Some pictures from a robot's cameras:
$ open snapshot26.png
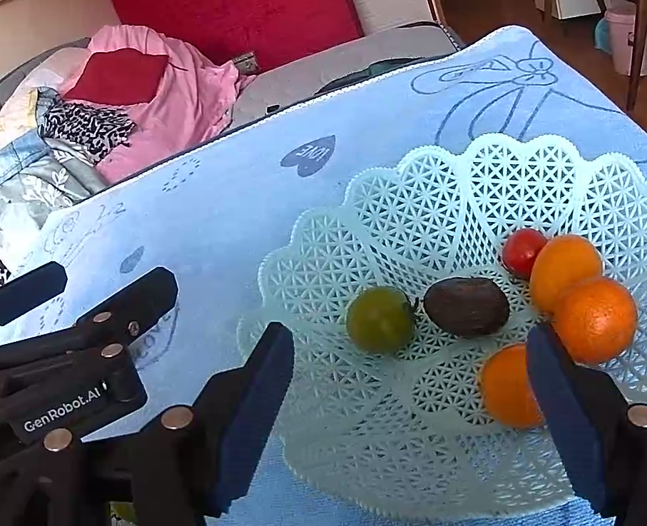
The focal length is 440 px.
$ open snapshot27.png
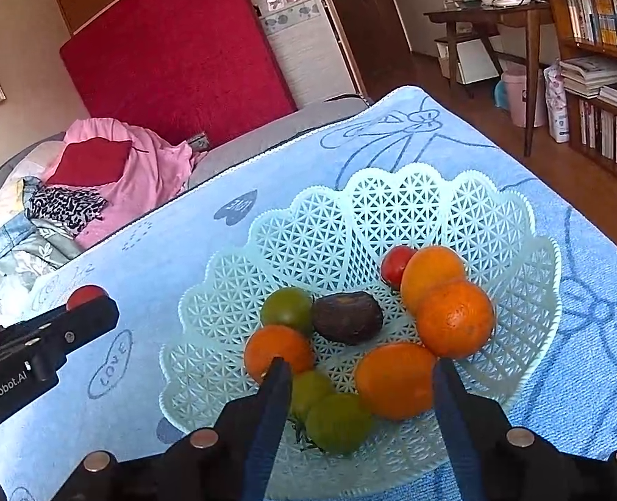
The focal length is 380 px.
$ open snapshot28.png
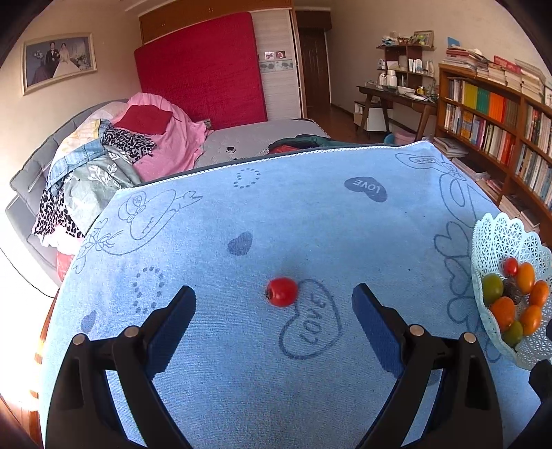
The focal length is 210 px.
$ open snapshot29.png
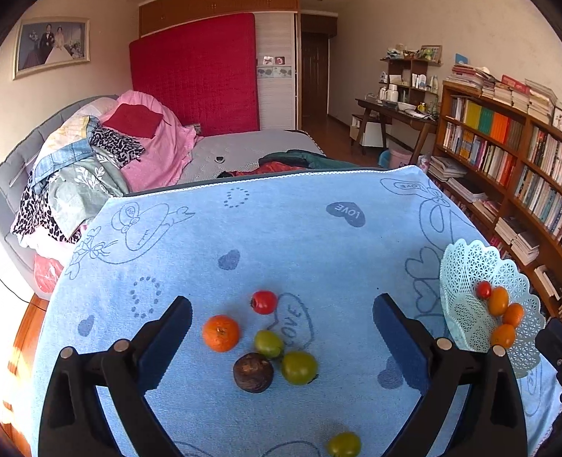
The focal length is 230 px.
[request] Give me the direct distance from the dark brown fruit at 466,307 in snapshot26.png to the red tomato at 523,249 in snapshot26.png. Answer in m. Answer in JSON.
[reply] {"result_m": 0.050}
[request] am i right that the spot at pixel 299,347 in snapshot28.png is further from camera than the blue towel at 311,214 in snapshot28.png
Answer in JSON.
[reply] {"result": false}
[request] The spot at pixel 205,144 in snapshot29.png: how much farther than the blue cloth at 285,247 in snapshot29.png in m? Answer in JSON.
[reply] {"result_m": 1.577}
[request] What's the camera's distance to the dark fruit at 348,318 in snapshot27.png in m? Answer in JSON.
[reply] {"result_m": 0.202}
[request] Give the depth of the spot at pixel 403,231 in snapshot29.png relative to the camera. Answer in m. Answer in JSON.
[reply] {"result_m": 0.343}
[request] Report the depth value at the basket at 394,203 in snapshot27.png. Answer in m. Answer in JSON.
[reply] {"result_m": 0.257}
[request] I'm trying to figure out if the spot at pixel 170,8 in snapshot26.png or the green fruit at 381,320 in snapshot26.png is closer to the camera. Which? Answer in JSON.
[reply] {"result": "green fruit at 381,320 in snapshot26.png"}
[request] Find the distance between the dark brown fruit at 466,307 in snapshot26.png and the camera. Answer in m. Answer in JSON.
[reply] {"result_m": 0.200}
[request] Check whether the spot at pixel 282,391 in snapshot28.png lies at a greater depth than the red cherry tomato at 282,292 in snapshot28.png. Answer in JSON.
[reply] {"result": false}
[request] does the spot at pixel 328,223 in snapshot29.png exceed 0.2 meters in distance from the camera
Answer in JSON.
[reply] {"result": true}
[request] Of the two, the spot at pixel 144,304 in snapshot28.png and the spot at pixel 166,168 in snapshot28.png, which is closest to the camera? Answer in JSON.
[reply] {"result": "spot at pixel 144,304 in snapshot28.png"}
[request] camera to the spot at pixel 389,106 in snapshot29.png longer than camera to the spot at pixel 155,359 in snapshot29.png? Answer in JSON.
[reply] {"result": true}
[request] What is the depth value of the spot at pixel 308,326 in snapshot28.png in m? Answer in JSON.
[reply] {"result_m": 0.178}
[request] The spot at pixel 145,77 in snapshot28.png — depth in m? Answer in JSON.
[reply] {"result_m": 2.117}
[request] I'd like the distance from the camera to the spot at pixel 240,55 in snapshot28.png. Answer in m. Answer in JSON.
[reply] {"result_m": 2.105}
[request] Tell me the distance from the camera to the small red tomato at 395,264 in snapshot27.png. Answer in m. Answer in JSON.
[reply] {"result_m": 0.228}
